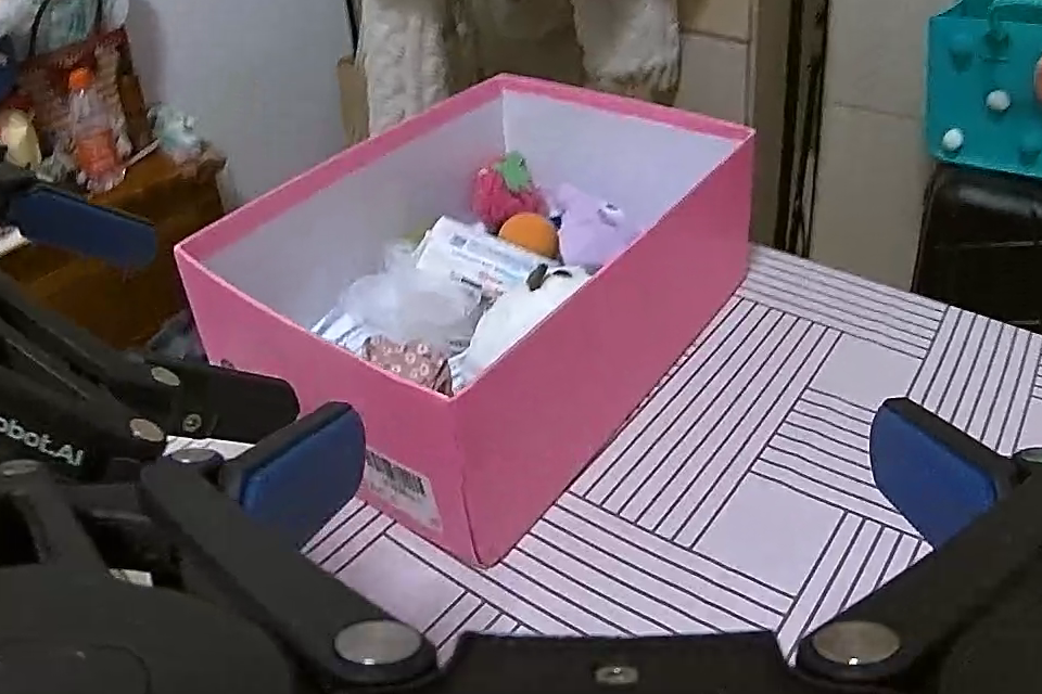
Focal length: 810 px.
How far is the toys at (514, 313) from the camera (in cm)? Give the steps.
Actual size ≈ 7.1 cm
Edge pixels: (464, 356), (568, 268)
Size in the image = sqrt((568 - 464)^2 + (356 - 268)^2) = 136 px
Depth = focal length * actual size / size in the image = 810 * 7.1 / 136 = 42.3 cm
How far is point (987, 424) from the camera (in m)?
0.42
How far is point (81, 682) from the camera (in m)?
0.04
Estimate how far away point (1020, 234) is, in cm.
91.5
